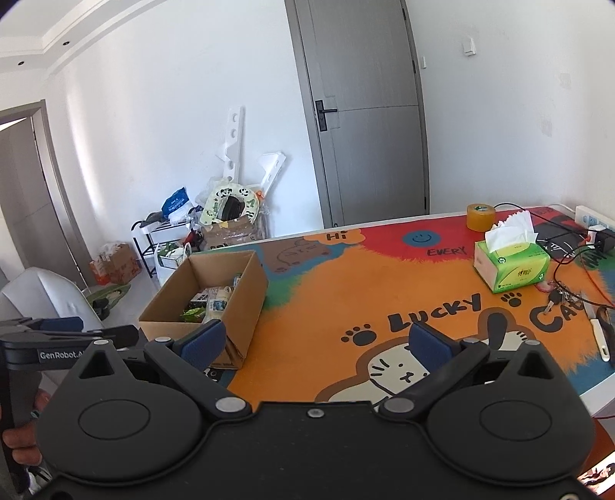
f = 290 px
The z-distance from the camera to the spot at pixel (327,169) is 80.6 inches.
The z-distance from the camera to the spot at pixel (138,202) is 84.7 inches.
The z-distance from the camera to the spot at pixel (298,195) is 84.0 inches.
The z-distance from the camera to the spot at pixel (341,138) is 76.4 inches.
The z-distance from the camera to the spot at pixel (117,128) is 72.0 inches.
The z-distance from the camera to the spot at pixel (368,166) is 80.0 inches.
